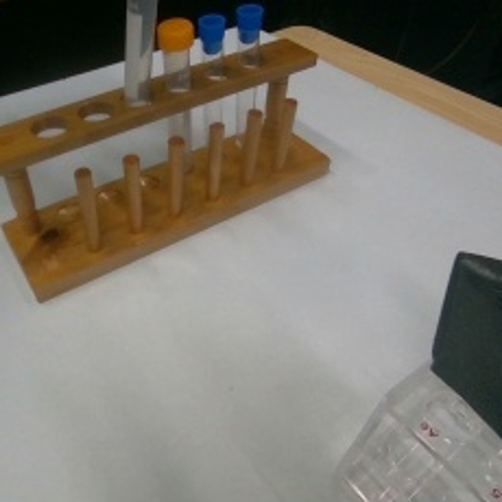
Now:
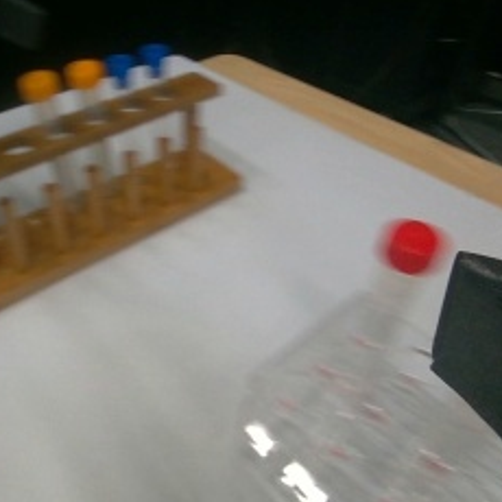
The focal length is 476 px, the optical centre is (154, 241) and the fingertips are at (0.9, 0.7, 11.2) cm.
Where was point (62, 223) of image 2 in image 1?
[138, 200]
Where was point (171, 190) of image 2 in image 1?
[253, 170]
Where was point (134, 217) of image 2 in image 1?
[213, 197]
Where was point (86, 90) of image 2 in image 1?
[175, 53]
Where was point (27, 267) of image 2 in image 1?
[98, 246]
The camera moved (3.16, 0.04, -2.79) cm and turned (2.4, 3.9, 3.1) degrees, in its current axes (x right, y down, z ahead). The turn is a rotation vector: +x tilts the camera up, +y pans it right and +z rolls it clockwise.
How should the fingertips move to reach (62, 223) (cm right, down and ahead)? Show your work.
Same point in image 1: (138, 200)
Lens distortion: small
Without the rotation = (138, 200) rotated by (-2.4, -3.9, -3.1) degrees = (104, 222)
Disparity in x = 104 − 62 = 42 px
Pixels from centre = 104 − 154 = -50 px
Depth = (focal length × move right − pixels from centre × move ahead) ÷ disparity = (476 × 3.16 − (-50) × (-2.79)) ÷ 42 = (1504.16 − 139.5) ÷ 42 = 1364.66 ÷ 42 = 32.5 cm
Right of the camera = (x − centre x) × depth ÷ focal length = (62 − 154) × 32.5 ÷ 476 = -6.3 cm
Down from the camera = (y − centre y) × depth ÷ focal length = (223 − 241) × 32.5 ÷ 476 = -1.2 cm
Offset = (right, down, depth) − fingertips = (-6.3, -1.2, 32.5) − (0.9, 0.7, 11.2) = (-7.2, -1.9, 21.3) cm
If I closed now, would that point be between the fingertips? no
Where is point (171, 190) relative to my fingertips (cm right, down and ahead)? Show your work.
Same point in image 1: (253, 170)
Lens distortion: small
Without the rotation = (253, 170) rotated by (-2.4, -3.9, -3.1) degrees = (216, 187)
Disparity in x = 216 − 171 = 45 px
Pixels from centre = 216 − 154 = 62 px
Depth = (focal length × move right − pixels from centre × move ahead) ÷ disparity = (476 × 3.16 − 62 × (-2.79)) ÷ 45 = (1504.16 − (-172.98)) ÷ 45 = 1677.14 ÷ 45 = 37.3 cm
Right of the camera = (x − centre x) × depth ÷ focal length = (171 − 154) × 37.3 ÷ 476 = 1.3 cm
Down from the camera = (y − centre y) × depth ÷ focal length = (190 − 241) × 37.3 ÷ 476 = -4.0 cm
Offset = (right, down, depth) − fingertips = (1.3, -4.0, 37.3) − (0.9, 0.7, 11.2) = (0.4, -4.7, 26.1) cm
If I closed now, would that point be between the fingertips? no
